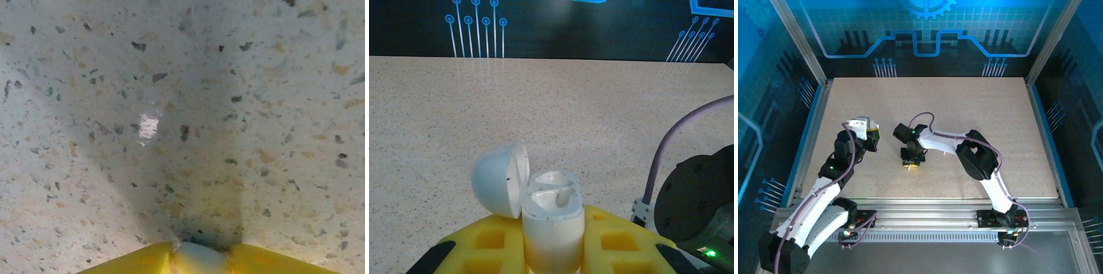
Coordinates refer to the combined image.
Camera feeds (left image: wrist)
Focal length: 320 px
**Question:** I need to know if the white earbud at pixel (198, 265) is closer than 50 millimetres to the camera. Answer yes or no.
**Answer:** no

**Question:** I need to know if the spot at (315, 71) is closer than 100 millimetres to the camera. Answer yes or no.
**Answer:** yes

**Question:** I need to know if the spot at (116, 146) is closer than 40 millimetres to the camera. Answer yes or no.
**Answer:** no

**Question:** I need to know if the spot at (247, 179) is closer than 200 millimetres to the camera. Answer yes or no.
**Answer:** yes

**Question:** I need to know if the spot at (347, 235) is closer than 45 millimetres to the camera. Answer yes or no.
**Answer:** no

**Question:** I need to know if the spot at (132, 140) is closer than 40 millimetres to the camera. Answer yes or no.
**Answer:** no

